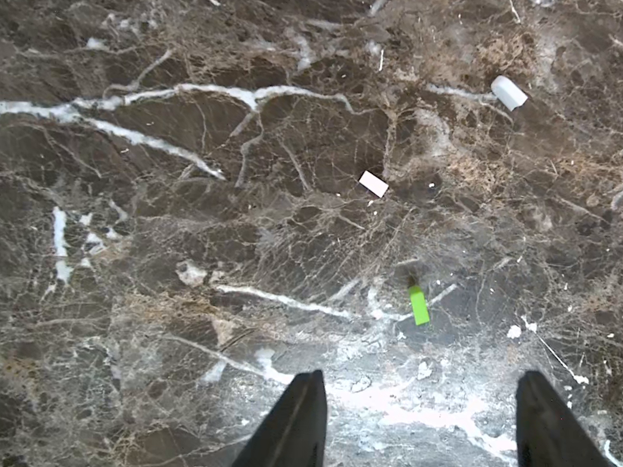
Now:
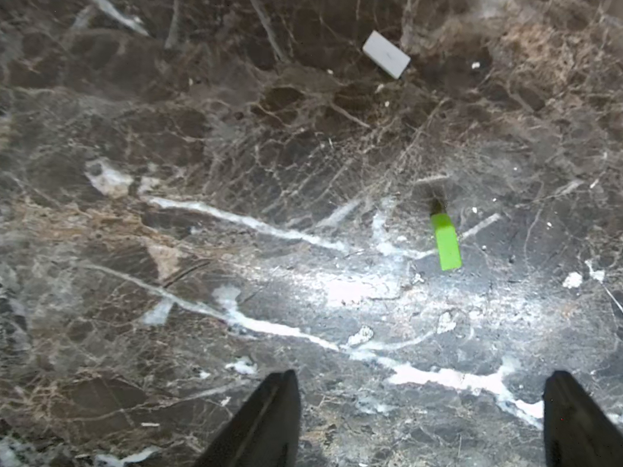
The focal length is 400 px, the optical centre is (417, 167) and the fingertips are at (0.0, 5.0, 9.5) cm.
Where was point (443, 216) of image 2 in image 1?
[416, 288]
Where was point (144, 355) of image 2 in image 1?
[202, 407]
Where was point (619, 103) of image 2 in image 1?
[528, 203]
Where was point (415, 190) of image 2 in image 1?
[396, 270]
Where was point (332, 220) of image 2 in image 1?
[340, 294]
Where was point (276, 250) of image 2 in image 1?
[301, 319]
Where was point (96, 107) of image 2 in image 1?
[188, 226]
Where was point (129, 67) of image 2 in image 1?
[212, 200]
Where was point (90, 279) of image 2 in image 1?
[169, 347]
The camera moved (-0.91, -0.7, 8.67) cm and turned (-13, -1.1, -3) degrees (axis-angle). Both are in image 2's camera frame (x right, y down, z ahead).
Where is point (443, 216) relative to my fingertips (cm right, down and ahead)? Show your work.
In image 1: (416, 288)
Lens distortion: small
Corrected for the turn = (416, 288) rotated by (13, 1.1, 3) degrees = (420, 194)
Shift in x = 420 - 443 = -23 px
Pixels from centre = 420 - 417 = 3 px
Depth = (focal length * move right - pixels from centre * move ahead) / shift = (400 * (-0.91) - 3 * 8.67) / (-23) = (-364 - 26.01) / (-23) = -390.01 / (-23) = 17.0 cm
Right of the camera: about 1.1 cm
Down from the camera: about 1.9 cm
Offset = (right, down, depth) - fingertips = (1.1, 1.9, 17.0) - (0.0, 5.0, 9.5) = (1.1, -3.1, 7.5) cm
Would the fingertips close on that exact spot? no
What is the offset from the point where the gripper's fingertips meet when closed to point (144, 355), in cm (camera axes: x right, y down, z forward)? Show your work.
In image 1: (202, 407)
Lens distortion: small
Corrected for the turn = (202, 407) rotated by (13, 1.1, 3) degrees = (223, 285)
Shift in x = 223 - 144 = 79 px
Pixels from centre = 223 - 417 = -194 px
Depth = (focal length * move right - pixels from centre * move ahead) / shift = (400 * (-0.91) - (-194) * 8.67) / 79 = (-364 - (-1681.98)) / 79 = 1317.98 / 79 = 16.7 cm
Right of the camera: about -11.4 cm
Down from the camera: about 7.3 cm
Offset = (right, down, depth) - fingertips = (-11.4, 7.3, 16.7) - (0.0, 5.0, 9.5) = (-11.4, 2.3, 7.2) cm
Would the fingertips close on that exact spot? no
